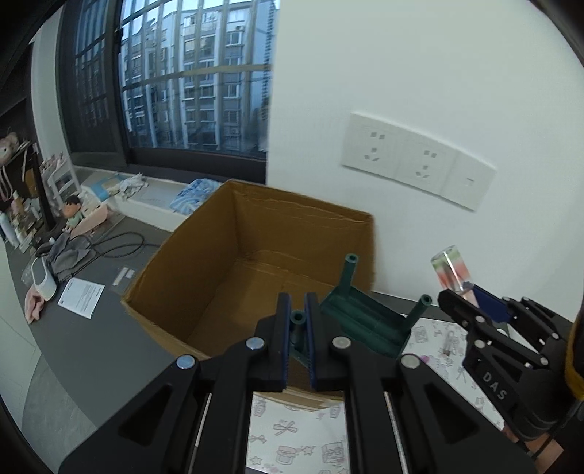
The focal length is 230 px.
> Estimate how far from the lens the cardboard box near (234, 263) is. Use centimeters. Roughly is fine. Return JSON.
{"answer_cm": 52}
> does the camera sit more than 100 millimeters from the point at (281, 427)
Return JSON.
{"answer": true}
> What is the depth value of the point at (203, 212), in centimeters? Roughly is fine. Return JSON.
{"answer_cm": 35}
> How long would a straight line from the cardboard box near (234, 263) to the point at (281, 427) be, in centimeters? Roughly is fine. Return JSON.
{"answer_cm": 38}
